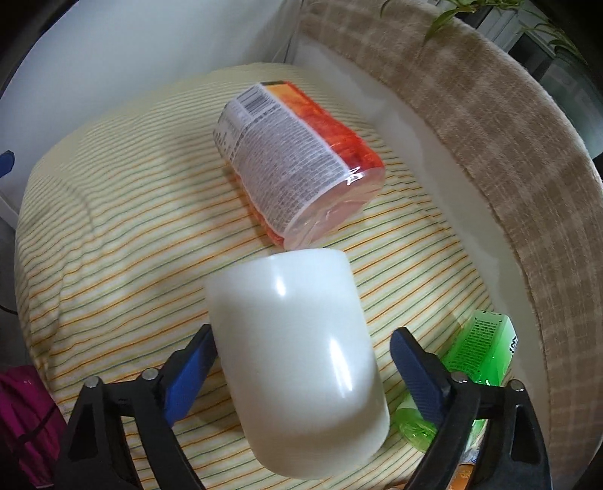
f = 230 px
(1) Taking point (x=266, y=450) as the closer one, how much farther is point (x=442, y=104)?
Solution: 8.6 centimeters
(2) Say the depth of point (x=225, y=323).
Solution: 8.4 centimeters
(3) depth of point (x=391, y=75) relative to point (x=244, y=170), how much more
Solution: 6.3 centimeters
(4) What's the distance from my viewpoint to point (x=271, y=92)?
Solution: 11.5 centimeters
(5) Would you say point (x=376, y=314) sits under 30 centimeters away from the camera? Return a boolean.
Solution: true
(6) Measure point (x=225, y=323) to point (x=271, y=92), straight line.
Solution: 13.2 centimeters
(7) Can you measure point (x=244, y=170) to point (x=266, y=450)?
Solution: 14.4 centimeters
